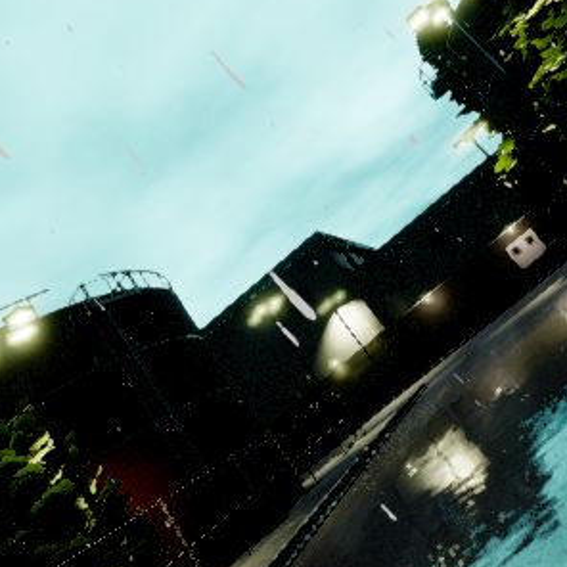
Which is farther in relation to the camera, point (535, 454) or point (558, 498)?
point (535, 454)

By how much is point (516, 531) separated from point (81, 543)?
16.6 m

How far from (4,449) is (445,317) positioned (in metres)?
43.3

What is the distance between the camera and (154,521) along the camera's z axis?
2491 cm

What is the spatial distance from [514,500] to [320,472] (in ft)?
104

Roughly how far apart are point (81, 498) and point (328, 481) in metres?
10.2

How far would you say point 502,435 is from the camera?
9.87 m

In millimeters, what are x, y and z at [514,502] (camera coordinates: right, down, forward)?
(2443, 2222, 6623)

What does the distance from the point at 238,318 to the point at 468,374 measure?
122 feet

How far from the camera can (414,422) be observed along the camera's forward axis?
75.9 feet

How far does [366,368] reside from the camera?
5600cm

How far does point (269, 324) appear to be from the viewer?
59.2m

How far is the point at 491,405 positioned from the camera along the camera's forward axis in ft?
44.0

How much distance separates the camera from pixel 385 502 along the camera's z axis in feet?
41.1

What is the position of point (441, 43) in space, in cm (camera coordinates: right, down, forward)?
(1014, -1534, 3632)

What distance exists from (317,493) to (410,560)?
61.7 ft

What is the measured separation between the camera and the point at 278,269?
5783 cm

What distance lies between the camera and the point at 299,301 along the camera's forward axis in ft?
5.81

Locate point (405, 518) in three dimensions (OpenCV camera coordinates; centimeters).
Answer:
(194, 351, 999)
